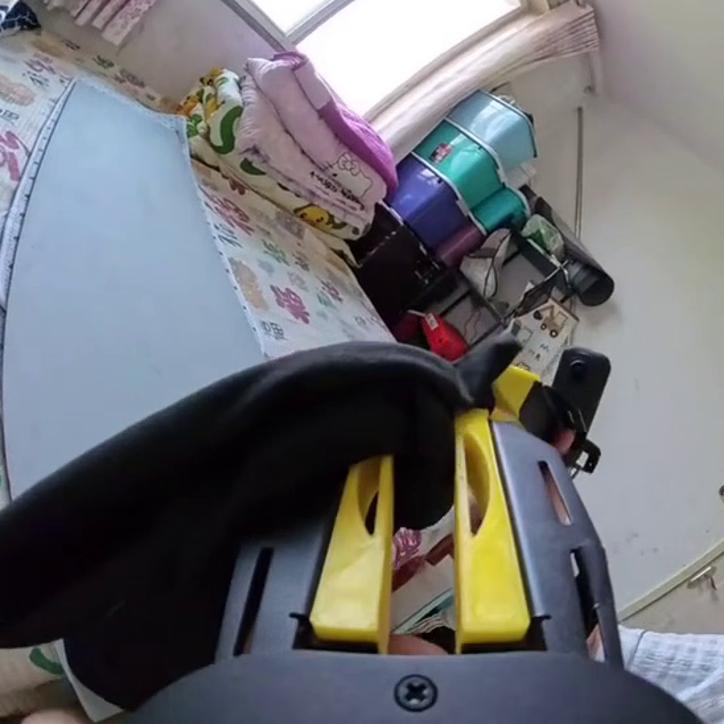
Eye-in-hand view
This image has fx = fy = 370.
When you look at this picture and think about how far things are from the camera, which would you say is nearer, the spot at (x=558, y=280) or the spot at (x=356, y=681)? Tell me briefly.
The spot at (x=356, y=681) is in front.
Depth to the spot at (x=719, y=476), please. Tell me briefly.
That's 5.5ft.
How far is the spot at (x=352, y=181) from where the picture was taken? Tell me briefly.
It's 5.6ft away.
In this picture, how far from the camera is the spot at (x=430, y=275)? Tell me briefly.
Maybe 8.8ft.
What's the range from the camera to the spot at (x=449, y=234)? Tell me briefly.
Approximately 8.3ft.
Does the spot at (x=501, y=305) fall at a range of less than 14ft from the camera?
Yes
